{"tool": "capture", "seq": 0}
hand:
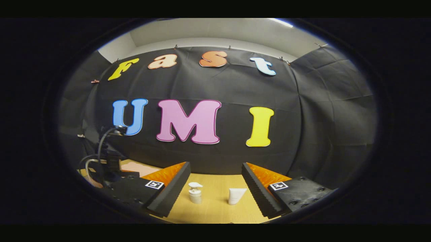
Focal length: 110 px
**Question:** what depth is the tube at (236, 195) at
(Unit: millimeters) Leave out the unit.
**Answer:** 309

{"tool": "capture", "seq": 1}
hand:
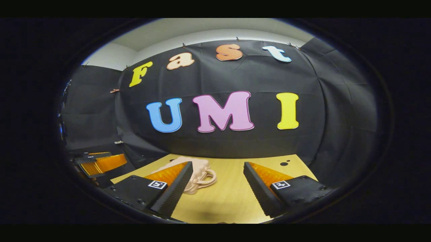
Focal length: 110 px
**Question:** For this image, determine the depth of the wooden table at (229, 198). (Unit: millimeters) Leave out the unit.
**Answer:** 365

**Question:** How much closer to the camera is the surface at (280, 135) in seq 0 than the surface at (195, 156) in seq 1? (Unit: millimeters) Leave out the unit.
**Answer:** 163

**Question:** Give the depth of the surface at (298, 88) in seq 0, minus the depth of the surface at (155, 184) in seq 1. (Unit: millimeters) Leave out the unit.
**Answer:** 596

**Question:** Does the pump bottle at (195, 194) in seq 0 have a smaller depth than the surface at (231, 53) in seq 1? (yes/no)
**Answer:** Yes

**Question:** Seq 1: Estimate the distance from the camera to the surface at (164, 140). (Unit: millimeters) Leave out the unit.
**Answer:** 791

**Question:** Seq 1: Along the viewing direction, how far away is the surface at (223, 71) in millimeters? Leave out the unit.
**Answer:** 620

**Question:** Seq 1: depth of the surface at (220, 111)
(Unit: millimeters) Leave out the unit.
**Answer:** 664

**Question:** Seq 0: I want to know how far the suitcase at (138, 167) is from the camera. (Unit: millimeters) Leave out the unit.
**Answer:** 523

